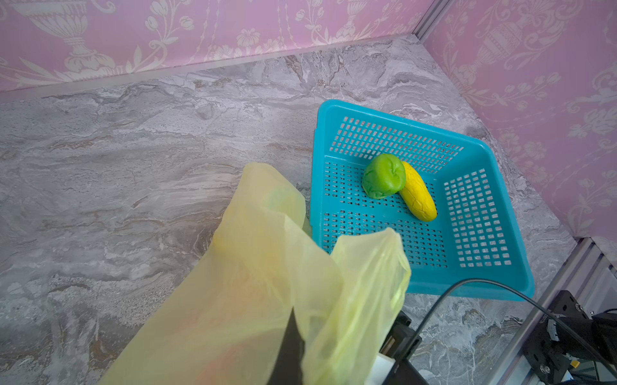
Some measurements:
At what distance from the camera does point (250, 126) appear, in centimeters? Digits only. 41.5
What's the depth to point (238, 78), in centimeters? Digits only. 44.9
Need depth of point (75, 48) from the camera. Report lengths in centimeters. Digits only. 33.7
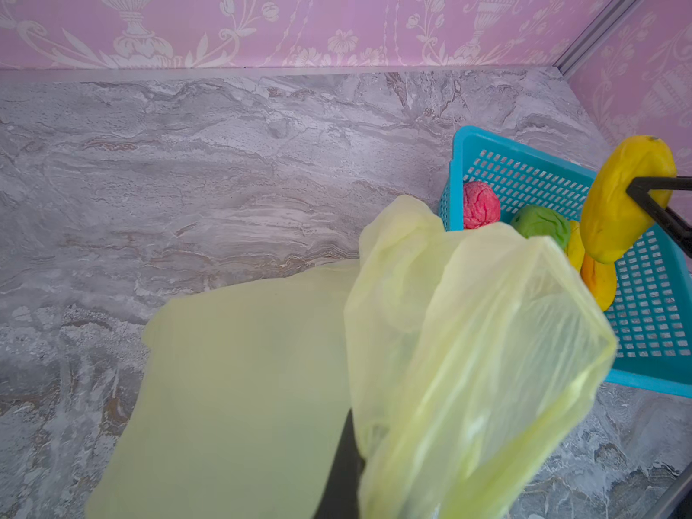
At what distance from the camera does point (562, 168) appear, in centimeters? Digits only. 37.4
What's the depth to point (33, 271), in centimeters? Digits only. 29.9
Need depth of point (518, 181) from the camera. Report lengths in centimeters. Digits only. 39.8
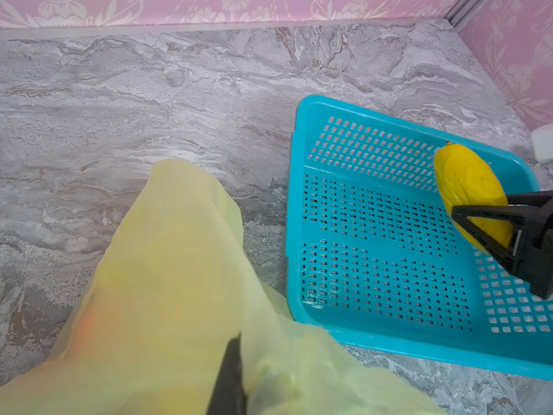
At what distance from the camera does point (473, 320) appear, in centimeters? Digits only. 48.4
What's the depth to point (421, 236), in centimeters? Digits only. 50.6
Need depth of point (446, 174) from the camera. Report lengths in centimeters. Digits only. 40.2
